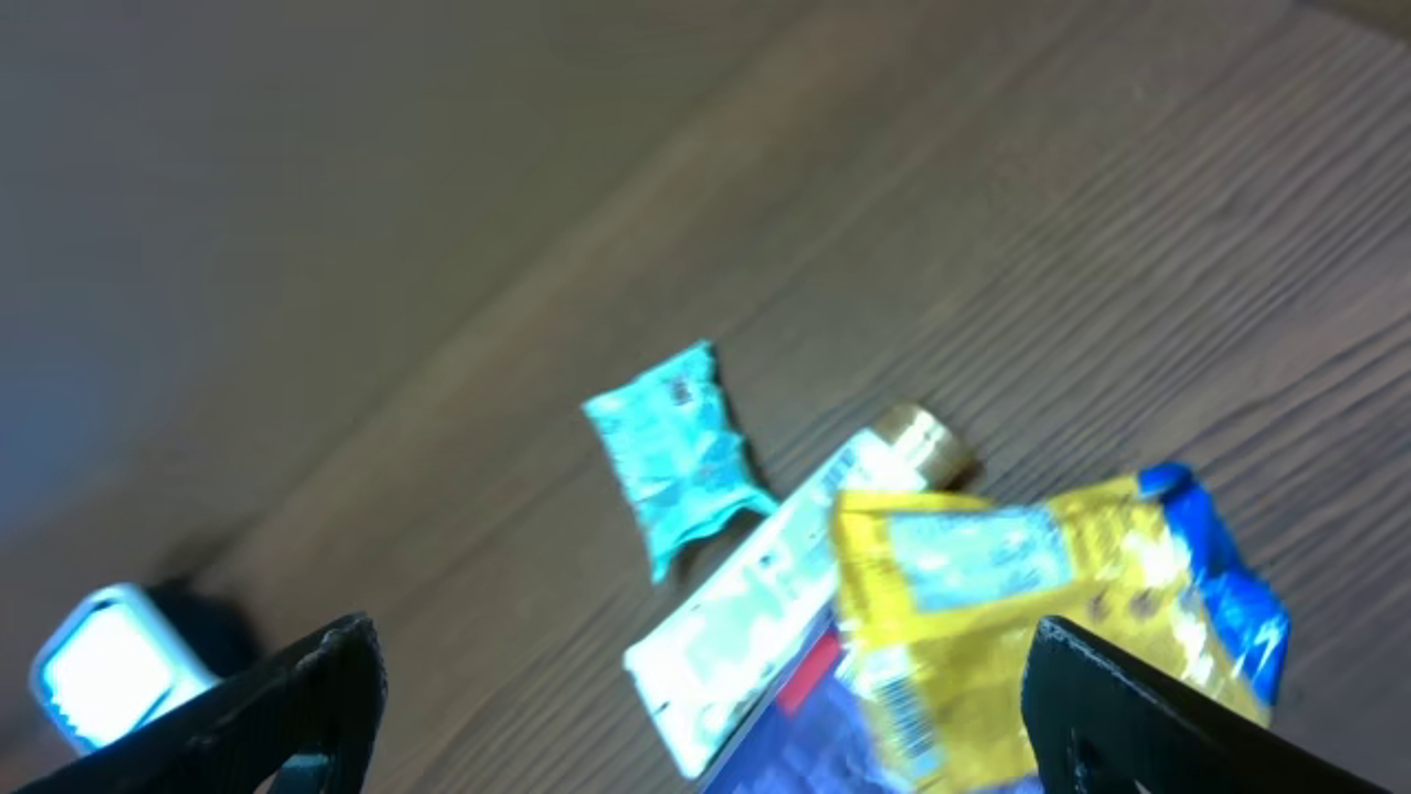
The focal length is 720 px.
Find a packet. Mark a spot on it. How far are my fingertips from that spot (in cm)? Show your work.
Where the fingertips would meet: pixel (697, 656), depth ≈ 9.5 cm
Packet: pixel (673, 442), depth ≈ 41.8 cm
Ahead = object depth - fingertip depth = 41.8 - 9.5 = 32.3 cm
Right of the fingertips ≈ -1.5 cm
Down from the fingertips ≈ -0.7 cm
Distance = √(ahead² + right² + down²) = √(32.3² + (-1.5)² + (-0.7)²) = 32.3 cm
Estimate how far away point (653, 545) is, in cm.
39.7
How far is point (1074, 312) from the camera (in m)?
0.373
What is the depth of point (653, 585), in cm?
41.7
